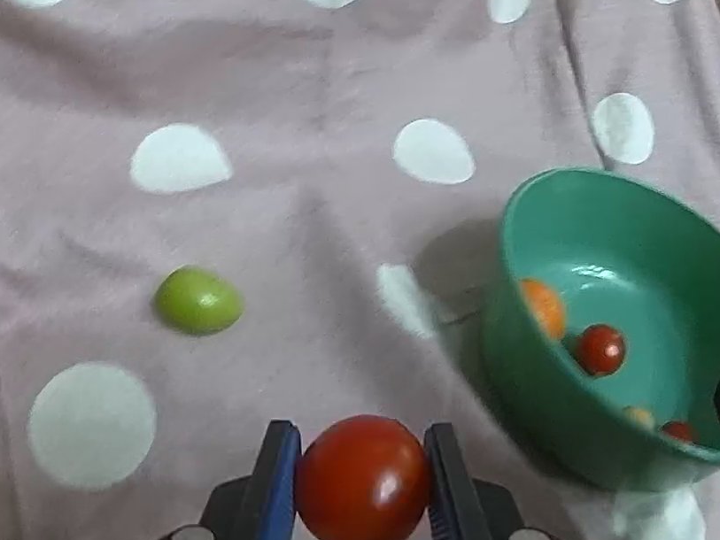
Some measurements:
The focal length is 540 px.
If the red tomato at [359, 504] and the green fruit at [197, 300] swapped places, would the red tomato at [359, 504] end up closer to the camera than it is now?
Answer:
no
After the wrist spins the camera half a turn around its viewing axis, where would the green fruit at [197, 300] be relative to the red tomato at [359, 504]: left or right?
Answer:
right
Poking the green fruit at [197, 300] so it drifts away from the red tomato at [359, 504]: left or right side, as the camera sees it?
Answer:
right
